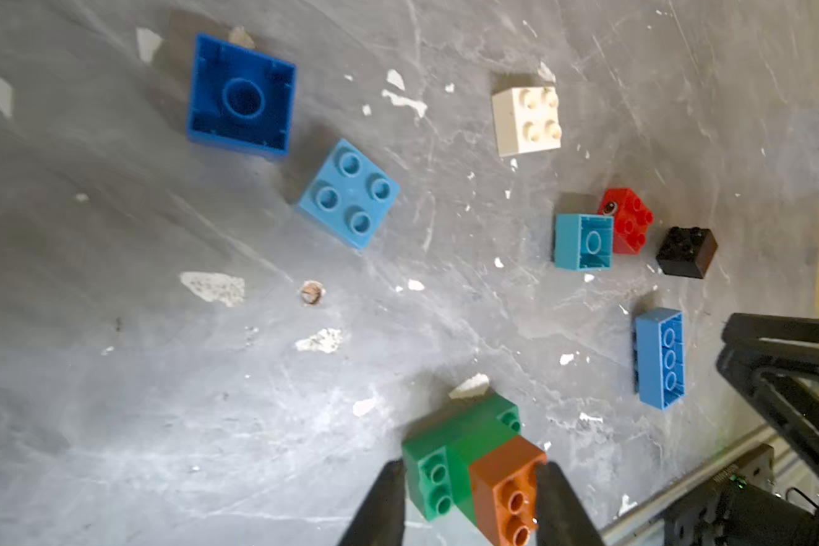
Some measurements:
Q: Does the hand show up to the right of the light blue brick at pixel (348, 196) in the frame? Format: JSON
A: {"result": true}
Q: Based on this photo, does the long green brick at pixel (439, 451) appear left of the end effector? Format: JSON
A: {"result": true}
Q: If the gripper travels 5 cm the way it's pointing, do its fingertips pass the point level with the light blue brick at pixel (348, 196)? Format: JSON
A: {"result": false}
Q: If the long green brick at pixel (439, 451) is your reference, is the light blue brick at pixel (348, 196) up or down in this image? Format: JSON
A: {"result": "up"}
